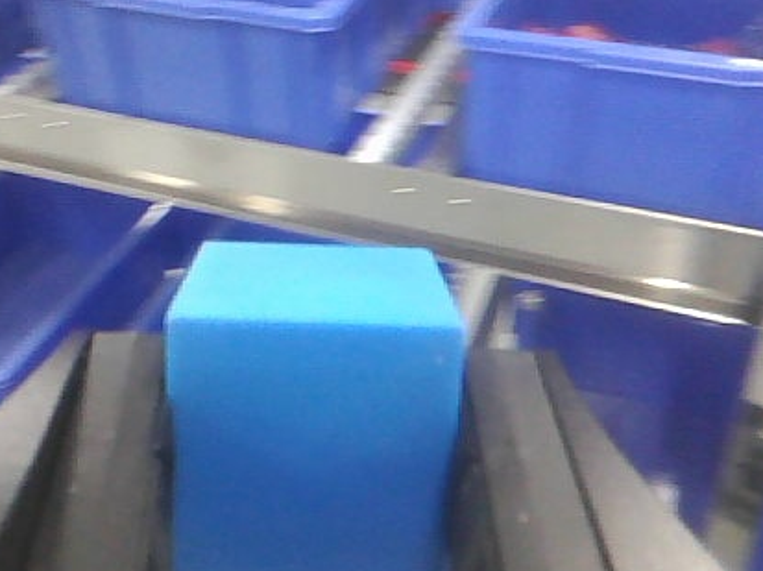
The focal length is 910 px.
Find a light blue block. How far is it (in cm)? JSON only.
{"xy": [313, 407], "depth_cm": 10.3}
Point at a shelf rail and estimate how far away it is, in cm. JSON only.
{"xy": [274, 187], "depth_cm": 97.0}
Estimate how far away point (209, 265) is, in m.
0.119
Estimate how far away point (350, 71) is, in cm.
96.1
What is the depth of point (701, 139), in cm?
76.2
